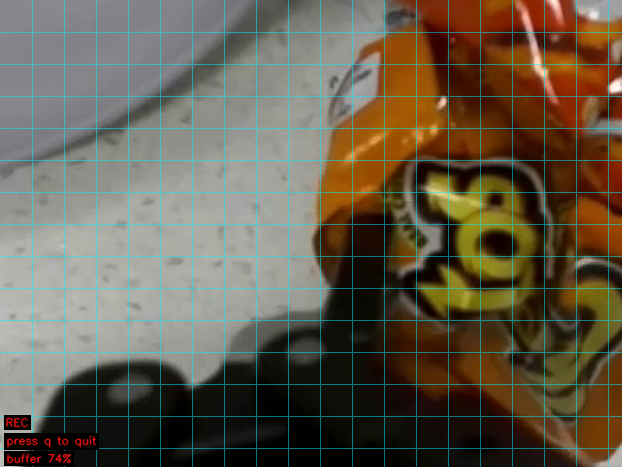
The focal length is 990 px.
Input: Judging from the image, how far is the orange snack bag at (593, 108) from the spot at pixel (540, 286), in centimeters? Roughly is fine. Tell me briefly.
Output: Looks like 3 centimeters.
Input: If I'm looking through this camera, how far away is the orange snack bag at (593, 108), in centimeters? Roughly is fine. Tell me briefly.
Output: Maybe 14 centimeters.
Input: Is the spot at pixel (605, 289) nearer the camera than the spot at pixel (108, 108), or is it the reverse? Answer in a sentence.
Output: It looks like the spot at pixel (605, 289) is nearer.
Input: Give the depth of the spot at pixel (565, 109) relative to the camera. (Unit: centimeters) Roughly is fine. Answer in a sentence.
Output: I'd estimate 14 centimeters.
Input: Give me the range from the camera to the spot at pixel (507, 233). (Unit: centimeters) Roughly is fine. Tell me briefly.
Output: 16 centimeters, roughly.
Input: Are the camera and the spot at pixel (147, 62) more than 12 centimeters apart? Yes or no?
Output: yes
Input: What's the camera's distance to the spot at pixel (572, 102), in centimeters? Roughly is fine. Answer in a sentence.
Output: The spot at pixel (572, 102) sits about 14 centimeters away.
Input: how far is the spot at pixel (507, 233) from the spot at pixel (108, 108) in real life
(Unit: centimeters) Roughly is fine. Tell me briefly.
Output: 8 centimeters
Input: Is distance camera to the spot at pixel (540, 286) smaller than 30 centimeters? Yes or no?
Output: yes
